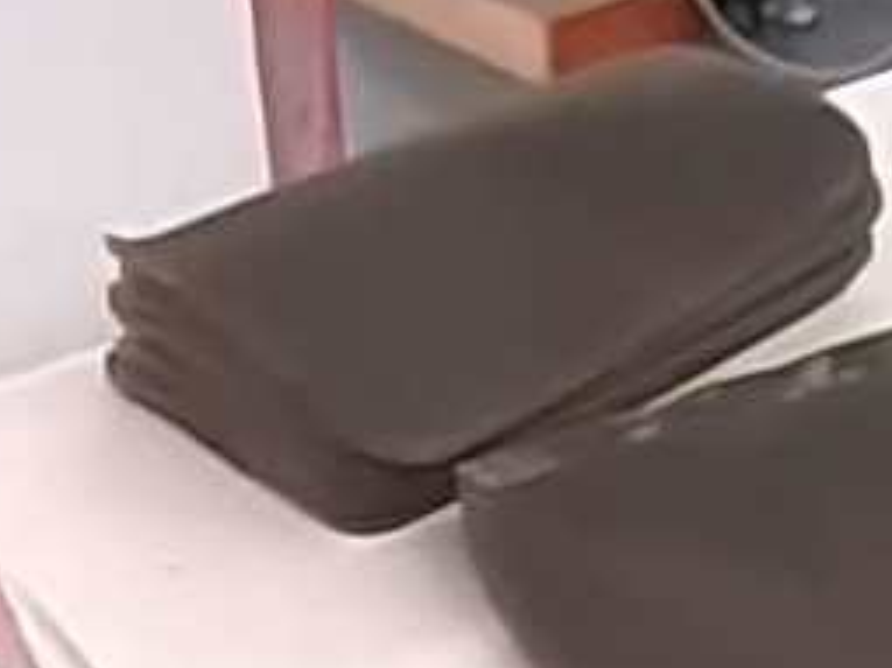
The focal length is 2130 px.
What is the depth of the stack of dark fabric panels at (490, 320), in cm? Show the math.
Endpoints: (119, 393), (864, 135)
Physical span ≈ 25.4 cm
Span in the image = sqrt((864 - 119)^2 + (393 - 135)^2) = 788 px
Distance from the camera = focal length * physical span / span in the image = 2130 * 25.4 / 788 = 68.7 cm
